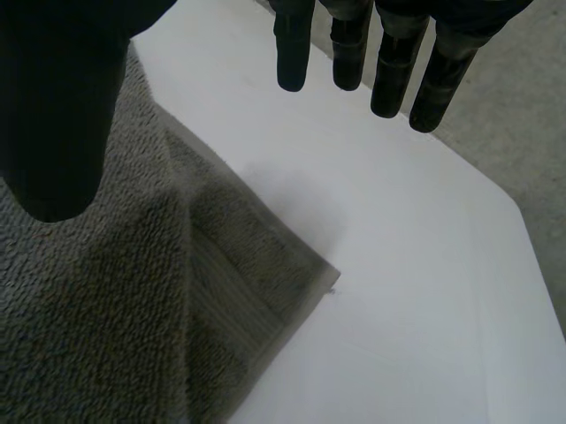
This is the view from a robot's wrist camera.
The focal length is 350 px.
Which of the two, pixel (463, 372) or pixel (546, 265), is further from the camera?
Pixel (546, 265).
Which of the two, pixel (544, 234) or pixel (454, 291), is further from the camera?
Pixel (544, 234).
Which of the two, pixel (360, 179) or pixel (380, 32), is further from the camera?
Pixel (380, 32).
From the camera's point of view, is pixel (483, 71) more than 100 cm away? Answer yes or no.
No.
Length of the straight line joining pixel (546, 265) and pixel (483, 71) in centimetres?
41.7 cm.
